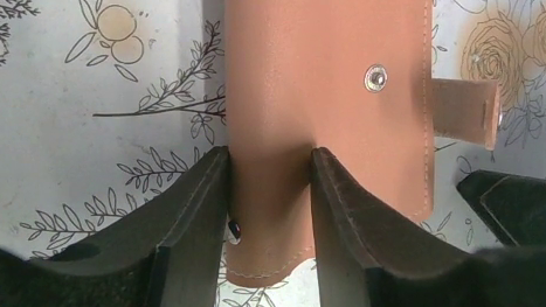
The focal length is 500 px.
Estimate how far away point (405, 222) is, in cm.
9.0
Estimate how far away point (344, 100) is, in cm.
15.0
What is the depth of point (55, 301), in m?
0.042
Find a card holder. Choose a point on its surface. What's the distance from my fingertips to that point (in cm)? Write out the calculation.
Where the fingertips would meet: at (268, 157), depth ~ 14.9 cm
Card holder: at (333, 88), depth ~ 14.7 cm
Ahead = object depth - fingertip depth = 14.7 - 14.9 = -0.2 cm
Right of the fingertips ~ 1.9 cm
Down from the fingertips ~ -2.0 cm
Distance = sqrt(ahead**2 + right**2 + down**2) = sqrt((-0.2)**2 + 1.9**2 + (-2.0)**2) = 2.8 cm
